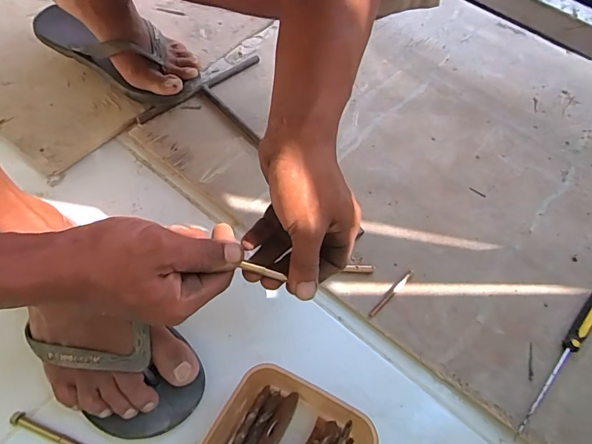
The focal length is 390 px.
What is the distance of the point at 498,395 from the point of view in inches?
14.67

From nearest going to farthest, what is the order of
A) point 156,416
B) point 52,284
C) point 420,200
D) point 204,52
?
point 52,284 → point 156,416 → point 420,200 → point 204,52

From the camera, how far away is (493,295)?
0.428 metres

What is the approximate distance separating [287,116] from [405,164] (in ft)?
0.860

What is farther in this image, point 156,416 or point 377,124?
point 377,124

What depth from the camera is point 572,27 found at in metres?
0.471

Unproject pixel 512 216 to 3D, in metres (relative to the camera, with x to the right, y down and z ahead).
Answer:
(0.264, -0.007, 0.471)

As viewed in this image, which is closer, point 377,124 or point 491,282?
point 491,282

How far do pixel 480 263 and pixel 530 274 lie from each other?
55 mm

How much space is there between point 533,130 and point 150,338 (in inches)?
21.83

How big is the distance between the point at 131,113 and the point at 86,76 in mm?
100

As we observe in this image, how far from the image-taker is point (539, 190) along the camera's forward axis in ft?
1.618

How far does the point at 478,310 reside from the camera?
41.5 cm

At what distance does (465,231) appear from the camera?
465mm

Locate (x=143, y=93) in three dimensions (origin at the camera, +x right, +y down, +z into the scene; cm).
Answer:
(-19.9, -16.8, 52.5)

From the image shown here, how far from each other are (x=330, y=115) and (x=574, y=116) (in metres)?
0.495

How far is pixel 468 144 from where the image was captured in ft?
1.739

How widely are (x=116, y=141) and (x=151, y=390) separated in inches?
12.66

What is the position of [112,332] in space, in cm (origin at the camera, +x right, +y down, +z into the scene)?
(-15.8, 9.6, 34.5)

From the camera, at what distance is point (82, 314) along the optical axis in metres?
0.341

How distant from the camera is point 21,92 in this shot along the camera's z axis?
54.2 centimetres

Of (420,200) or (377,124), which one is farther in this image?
(377,124)

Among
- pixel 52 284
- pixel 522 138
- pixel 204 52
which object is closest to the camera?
pixel 52 284
